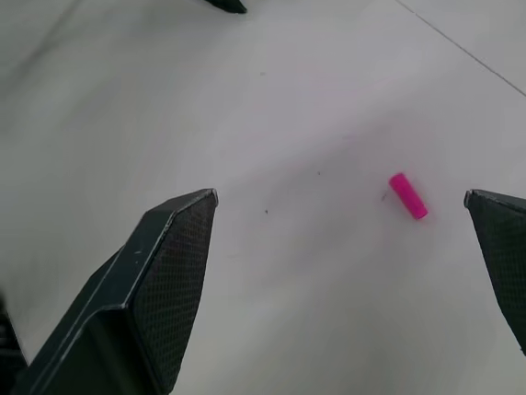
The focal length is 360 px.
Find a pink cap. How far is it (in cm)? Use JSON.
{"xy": [399, 182], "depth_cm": 23.6}
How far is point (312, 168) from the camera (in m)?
0.265
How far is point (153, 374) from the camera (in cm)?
6.3
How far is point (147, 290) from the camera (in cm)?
6.1
